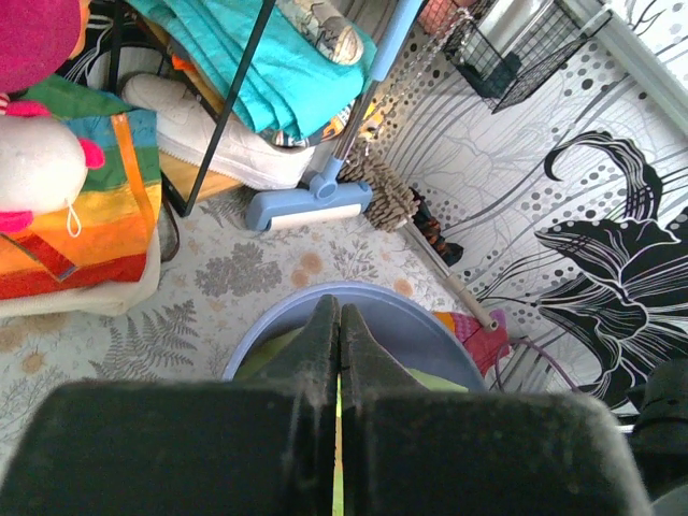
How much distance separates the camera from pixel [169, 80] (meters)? 0.619 m
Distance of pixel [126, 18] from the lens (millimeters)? 556 mm
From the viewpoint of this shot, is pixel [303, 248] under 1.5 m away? yes
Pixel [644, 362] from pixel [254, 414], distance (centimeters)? 93.8 cm
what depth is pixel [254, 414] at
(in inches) 1.3 in
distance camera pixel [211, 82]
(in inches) 17.9 in
